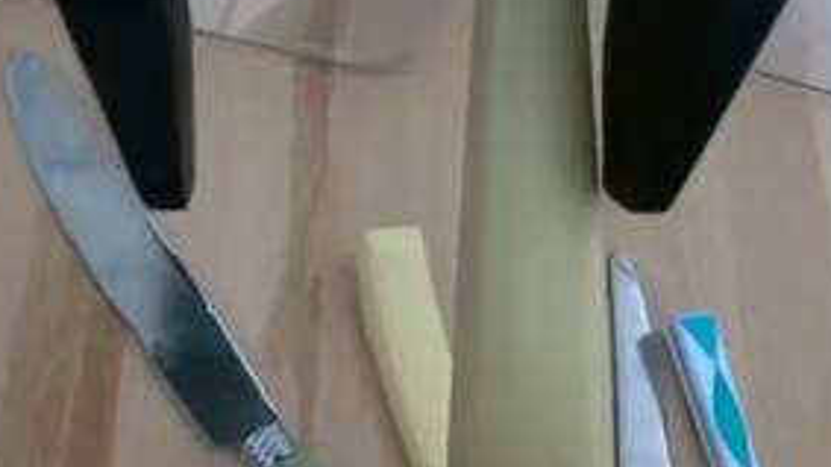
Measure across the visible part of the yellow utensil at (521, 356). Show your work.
True size: about 1.7 cm
Endpoints: (454, 356), (610, 357)
Size in pixels = sqrt((610 - 454)^2 + (357 - 356)^2) = 156 px
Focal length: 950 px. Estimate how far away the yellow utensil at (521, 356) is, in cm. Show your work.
Distance from the camera = focal length * true size / size in pixels = 950 * 1.7 / 156 = 10.4 cm
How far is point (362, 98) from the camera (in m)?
0.275
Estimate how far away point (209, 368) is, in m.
0.226
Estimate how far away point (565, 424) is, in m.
0.098
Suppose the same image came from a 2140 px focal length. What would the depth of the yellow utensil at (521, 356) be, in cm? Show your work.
Distance from the camera = focal length * true size / size in pixels = 2140 * 1.7 / 156 = 23.3 cm
